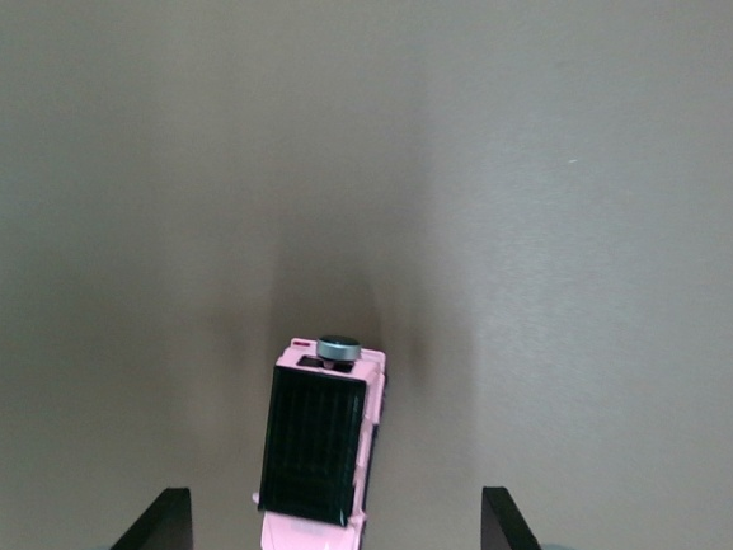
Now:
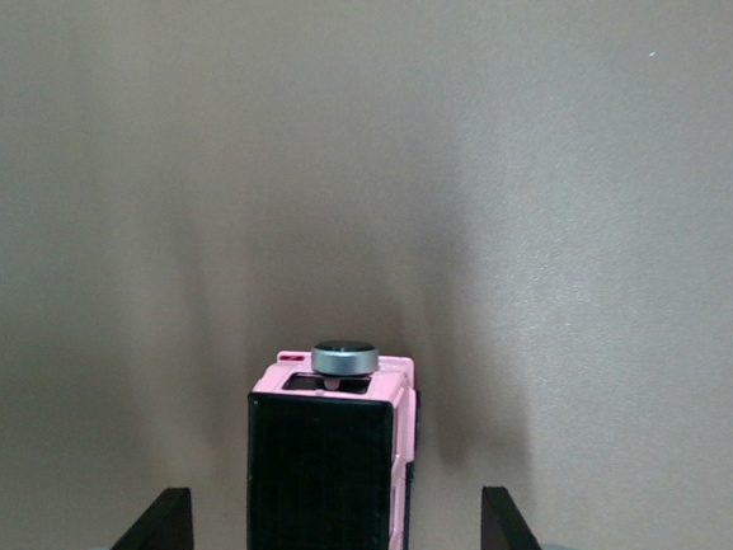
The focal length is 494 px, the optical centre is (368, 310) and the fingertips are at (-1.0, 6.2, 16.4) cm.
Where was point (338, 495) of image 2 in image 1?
[326, 437]
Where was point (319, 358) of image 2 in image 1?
[321, 347]
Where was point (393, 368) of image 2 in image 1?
[370, 358]
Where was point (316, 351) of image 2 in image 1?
[320, 341]
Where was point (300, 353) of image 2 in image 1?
[308, 341]
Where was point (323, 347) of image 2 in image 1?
[324, 339]
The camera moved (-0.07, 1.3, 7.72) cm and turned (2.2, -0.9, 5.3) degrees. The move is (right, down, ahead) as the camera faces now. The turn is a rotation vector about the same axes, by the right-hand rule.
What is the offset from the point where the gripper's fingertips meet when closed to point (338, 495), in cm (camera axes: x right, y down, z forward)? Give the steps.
In image 1: (326, 437)
Lens distortion: small
Without the rotation = (326, 437) rotated by (-2.2, 0.9, -5.3) degrees = (346, 460)
Parallax in y = 460 - 495 = -35 px
Pixels from centre = 460 - 310 = 150 px
Depth = (focal length × move down - pixels from centre × move ahead) / parallax = (494 × 1.3 - 150 × 7.72) / (-35) = (642.2 - 1158) / (-35) = -515.8 / (-35) = 14.7 cm
Right of the camera = (x - centre x) × depth / focal length = (338 - 368) × 14.7 / 494 = -0.9 cm
Down from the camera = (y - centre y) × depth / focal length = (495 - 310) × 14.7 / 494 = 5.5 cm
Offset = (right, down, depth) - fingertips = (-0.9, 5.5, 14.7) - (-1.0, 6.2, 16.4) = (0.1, -0.7, -1.7) cm
Between the fingers? yes
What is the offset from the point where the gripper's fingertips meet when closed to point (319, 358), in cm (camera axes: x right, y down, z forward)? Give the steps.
In image 1: (321, 347)
Lens distortion: small, but there's too little parallax to triangulate reliably
Estimated depth ≈ 15.5 cm
Right of the camera = (x - centre x) × depth / focal length = (319 - 368) × 15.5 / 494 = -1.5 cm
Down from the camera = (y - centre y) × depth / focal length = (358 - 310) × 15.5 / 494 = 1.5 cm
Offset = (right, down, depth) - fingertips = (-1.5, 1.5, 15.5) - (-1.0, 6.2, 16.4) = (-0.5, -4.7, -0.9) cm
Between the fingers? no
